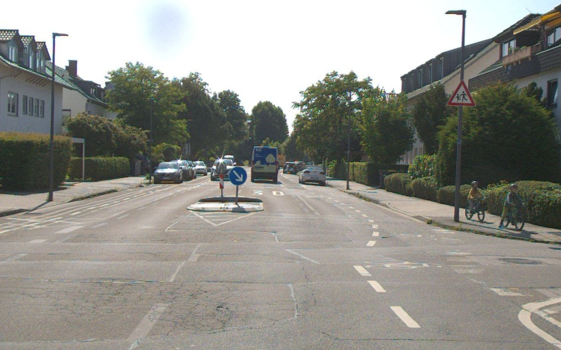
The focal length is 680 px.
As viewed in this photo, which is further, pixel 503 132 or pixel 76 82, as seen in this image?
pixel 76 82

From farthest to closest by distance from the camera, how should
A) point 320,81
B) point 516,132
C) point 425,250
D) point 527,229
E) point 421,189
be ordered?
point 320,81 > point 421,189 > point 516,132 > point 527,229 > point 425,250

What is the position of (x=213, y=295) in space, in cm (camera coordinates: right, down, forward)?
(-78, 134, 799)

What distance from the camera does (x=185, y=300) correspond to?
7.63 meters

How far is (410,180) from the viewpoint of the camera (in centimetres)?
3400

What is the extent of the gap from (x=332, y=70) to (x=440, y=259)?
58907 millimetres

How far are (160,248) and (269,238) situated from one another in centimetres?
269

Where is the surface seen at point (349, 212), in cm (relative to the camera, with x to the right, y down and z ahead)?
(219, 114, 2164)

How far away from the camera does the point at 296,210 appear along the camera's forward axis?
22.2 m

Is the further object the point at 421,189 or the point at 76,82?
the point at 76,82

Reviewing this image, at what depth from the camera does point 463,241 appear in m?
14.1

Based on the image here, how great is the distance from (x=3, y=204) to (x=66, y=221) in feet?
21.8

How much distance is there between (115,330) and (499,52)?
36.1 meters

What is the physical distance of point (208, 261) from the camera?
10332 millimetres

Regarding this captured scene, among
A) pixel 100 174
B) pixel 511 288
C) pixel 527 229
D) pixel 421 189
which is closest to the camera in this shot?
pixel 511 288

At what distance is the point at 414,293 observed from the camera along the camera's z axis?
809cm

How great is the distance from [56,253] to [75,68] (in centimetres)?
6533

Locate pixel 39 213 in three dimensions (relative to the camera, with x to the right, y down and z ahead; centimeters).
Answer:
(-711, 109, 2032)

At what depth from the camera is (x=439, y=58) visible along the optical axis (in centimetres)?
5227

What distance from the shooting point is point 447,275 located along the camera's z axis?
30.6 feet

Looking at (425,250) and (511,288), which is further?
(425,250)

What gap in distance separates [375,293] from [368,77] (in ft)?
210

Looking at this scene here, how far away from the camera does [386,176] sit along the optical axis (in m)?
39.3
